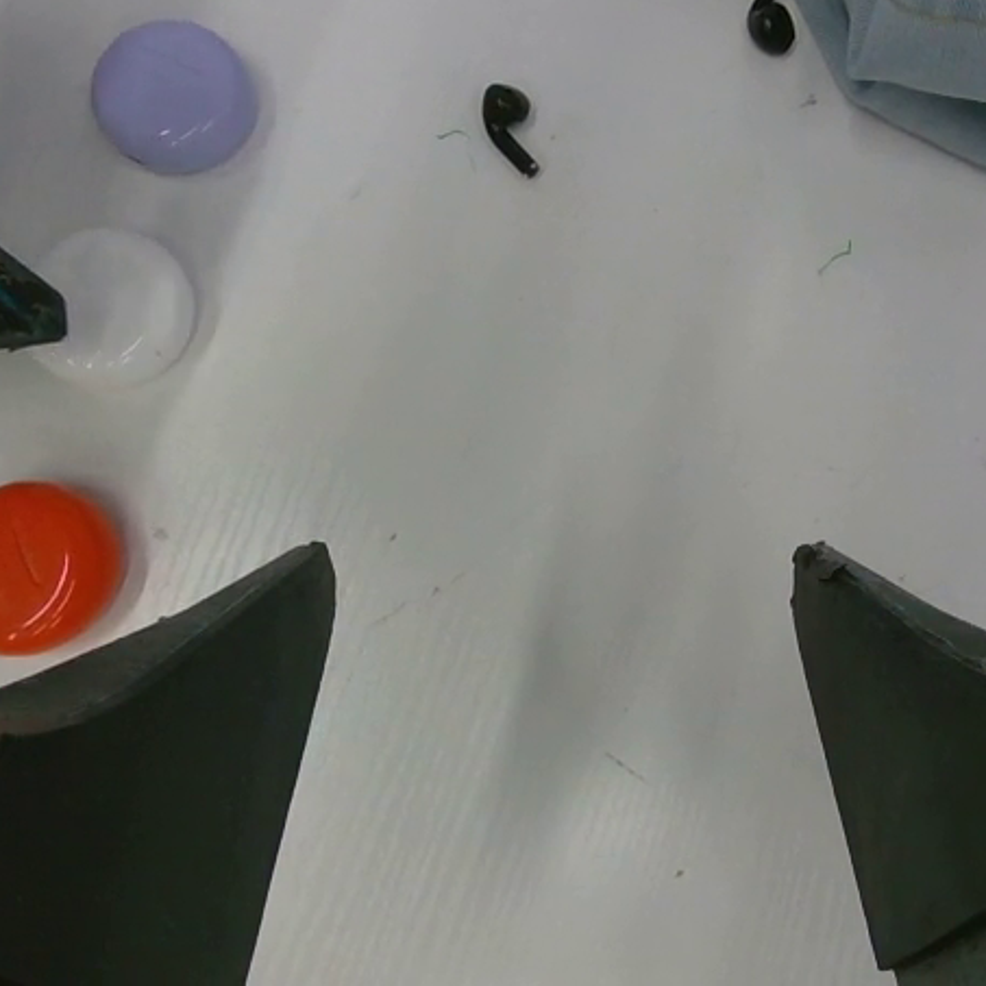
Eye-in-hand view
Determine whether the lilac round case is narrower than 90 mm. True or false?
true

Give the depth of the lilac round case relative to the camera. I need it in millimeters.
262

